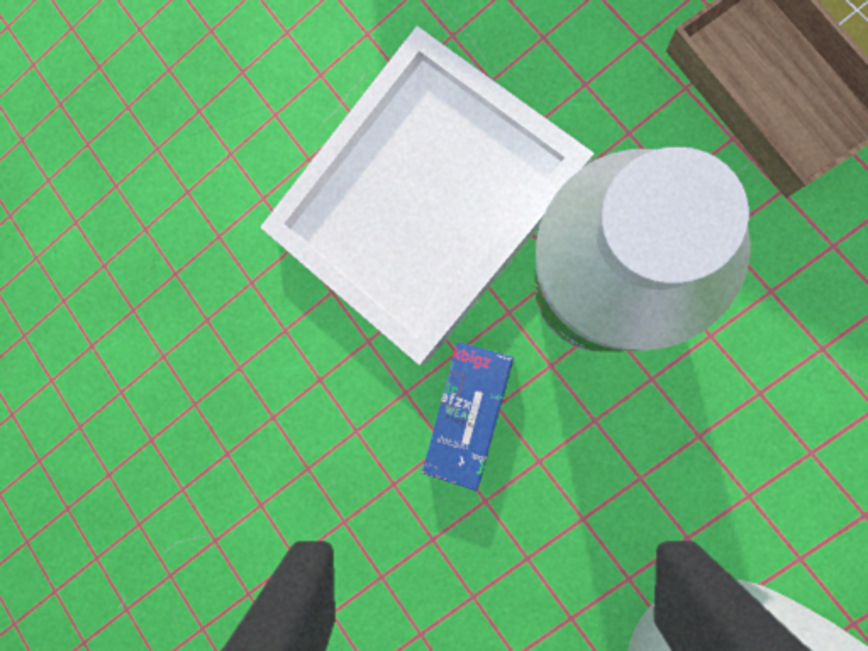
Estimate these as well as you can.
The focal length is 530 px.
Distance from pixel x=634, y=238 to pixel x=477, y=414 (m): 0.128
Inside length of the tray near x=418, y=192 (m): 0.100
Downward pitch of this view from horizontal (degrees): 79
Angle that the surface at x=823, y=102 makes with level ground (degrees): 0
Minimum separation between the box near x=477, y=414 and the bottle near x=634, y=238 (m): 0.021
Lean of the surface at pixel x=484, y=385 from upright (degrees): 90
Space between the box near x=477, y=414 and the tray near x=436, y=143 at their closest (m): 0.006
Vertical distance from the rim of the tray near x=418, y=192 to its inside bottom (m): 0.008
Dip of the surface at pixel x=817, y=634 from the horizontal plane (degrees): 87
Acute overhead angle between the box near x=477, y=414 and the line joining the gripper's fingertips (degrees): 74
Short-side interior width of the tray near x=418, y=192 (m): 0.084
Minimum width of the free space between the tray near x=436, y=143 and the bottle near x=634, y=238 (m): 0.009
